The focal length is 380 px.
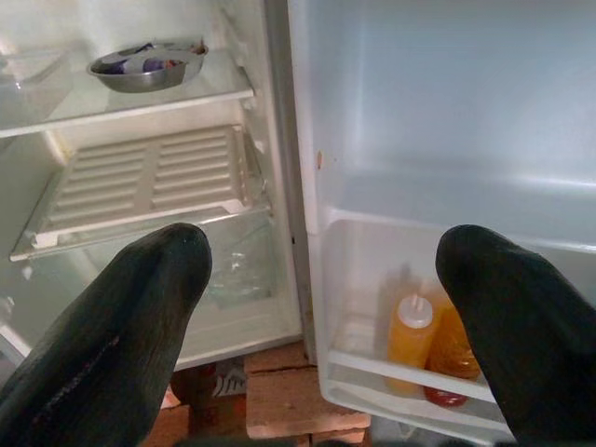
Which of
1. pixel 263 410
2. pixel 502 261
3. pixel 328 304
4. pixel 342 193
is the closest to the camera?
pixel 502 261

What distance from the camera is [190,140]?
0.655 meters

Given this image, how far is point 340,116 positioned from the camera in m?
0.290

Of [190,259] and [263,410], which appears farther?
[263,410]

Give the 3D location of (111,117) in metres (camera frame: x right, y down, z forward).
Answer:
(-0.216, -0.122, 0.434)

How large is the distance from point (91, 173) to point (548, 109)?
61.1 cm

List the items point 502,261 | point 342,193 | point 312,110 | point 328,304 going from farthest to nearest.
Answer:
point 328,304 > point 342,193 > point 312,110 > point 502,261

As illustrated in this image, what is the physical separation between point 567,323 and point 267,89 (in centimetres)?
31.5

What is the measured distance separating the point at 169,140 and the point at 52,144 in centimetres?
19.9

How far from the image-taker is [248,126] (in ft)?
1.897

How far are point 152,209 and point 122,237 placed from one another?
0.055 metres

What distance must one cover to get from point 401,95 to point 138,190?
0.418 meters

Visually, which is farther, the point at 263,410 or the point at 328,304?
the point at 263,410

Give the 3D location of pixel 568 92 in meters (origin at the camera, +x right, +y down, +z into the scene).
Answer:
(0.186, -0.090, 0.257)

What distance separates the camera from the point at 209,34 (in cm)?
61.0

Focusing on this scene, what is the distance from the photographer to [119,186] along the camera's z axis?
56.8 cm

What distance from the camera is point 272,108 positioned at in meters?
0.348

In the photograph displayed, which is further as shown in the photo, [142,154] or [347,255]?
[142,154]

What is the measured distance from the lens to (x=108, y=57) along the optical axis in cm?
52.9

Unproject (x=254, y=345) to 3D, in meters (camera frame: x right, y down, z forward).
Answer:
(-0.073, 0.205, 0.634)

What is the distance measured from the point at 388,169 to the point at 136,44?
0.488 m

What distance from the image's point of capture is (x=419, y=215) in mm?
294

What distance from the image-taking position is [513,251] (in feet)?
0.268
